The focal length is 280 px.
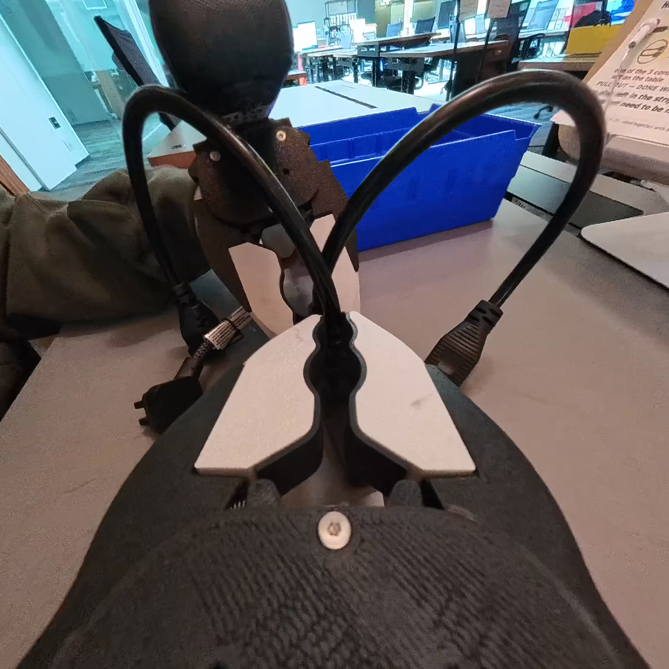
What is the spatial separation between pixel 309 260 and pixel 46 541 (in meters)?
0.218

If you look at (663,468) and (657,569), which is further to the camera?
(663,468)

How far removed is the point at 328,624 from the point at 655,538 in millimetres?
194

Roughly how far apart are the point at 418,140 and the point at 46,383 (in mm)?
333

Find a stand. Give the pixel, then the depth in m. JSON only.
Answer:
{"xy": [637, 90], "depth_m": 0.225}

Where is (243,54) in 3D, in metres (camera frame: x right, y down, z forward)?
(-0.030, -0.093, 0.093)

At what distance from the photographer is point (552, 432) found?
0.176m

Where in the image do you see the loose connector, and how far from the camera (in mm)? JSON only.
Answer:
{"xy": [460, 344], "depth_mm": 184}

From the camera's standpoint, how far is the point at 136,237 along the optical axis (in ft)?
0.818

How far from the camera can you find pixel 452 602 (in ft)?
0.138

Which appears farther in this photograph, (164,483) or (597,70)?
(597,70)

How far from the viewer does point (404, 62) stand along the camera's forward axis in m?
2.979

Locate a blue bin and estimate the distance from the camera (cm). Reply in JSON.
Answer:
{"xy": [434, 188], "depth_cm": 31.1}

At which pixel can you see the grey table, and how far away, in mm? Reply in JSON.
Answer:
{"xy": [543, 398], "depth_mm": 193}

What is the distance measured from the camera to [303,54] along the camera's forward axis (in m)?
4.735

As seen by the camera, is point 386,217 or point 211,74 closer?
point 211,74

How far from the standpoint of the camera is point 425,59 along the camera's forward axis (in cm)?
264.0

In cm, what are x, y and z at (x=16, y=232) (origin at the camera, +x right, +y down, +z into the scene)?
(-28.2, -9.1, 24.9)

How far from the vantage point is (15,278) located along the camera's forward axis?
257mm

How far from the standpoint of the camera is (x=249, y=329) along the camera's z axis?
268 millimetres

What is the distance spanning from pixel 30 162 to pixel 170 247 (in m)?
4.657
